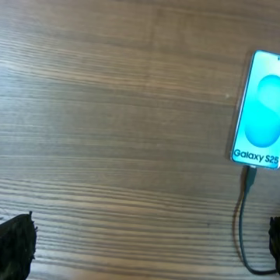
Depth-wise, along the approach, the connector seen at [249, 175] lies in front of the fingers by 21cm.
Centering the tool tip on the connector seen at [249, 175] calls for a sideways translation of 12cm to the right.
